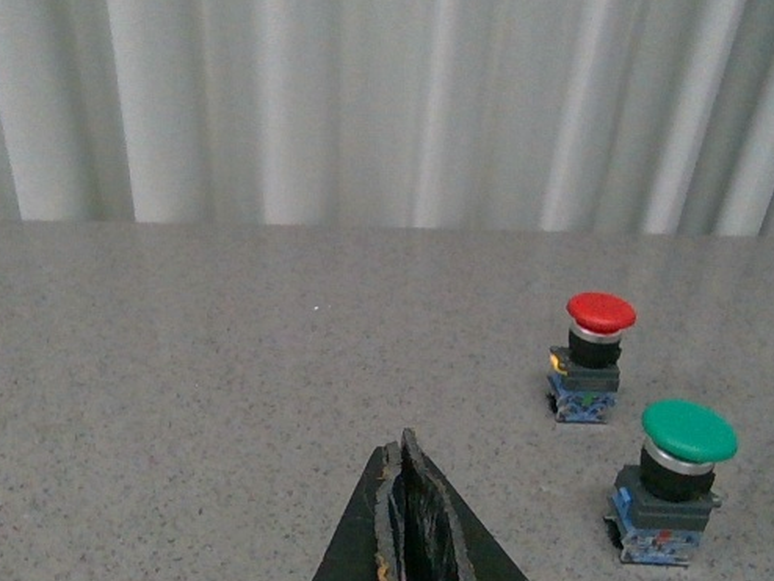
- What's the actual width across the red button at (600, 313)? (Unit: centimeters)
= 3.6
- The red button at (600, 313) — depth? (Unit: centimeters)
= 35.2
